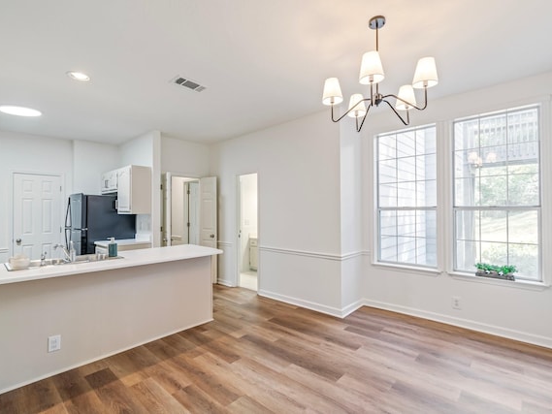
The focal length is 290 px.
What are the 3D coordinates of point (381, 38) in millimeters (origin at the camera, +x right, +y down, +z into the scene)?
(837, -1330, 2242)

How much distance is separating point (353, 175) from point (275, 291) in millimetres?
2138

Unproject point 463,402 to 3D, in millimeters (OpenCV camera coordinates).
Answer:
(1351, 1410, 2025)

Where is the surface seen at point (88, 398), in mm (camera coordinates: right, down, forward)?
(-1373, 1406, 2192)

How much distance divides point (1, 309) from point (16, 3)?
2.17 meters

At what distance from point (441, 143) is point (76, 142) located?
6.02 metres

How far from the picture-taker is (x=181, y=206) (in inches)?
253

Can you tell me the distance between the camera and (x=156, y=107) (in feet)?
12.4

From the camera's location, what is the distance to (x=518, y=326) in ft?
9.59

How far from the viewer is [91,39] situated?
2297 mm

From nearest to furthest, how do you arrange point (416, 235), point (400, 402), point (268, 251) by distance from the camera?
1. point (400, 402)
2. point (416, 235)
3. point (268, 251)

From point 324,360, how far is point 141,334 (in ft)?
6.18

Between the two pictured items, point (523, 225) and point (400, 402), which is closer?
point (400, 402)

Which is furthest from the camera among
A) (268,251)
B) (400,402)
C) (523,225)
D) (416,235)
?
(268,251)

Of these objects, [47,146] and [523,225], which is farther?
[47,146]

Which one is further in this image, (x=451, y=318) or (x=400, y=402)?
(x=451, y=318)

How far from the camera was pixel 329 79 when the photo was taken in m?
2.23

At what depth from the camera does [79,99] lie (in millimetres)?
3527

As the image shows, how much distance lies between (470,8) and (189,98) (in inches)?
112

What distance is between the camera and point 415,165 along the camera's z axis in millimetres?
3752

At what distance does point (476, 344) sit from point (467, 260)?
94cm

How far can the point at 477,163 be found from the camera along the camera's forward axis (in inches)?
128

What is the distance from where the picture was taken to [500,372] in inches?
93.5
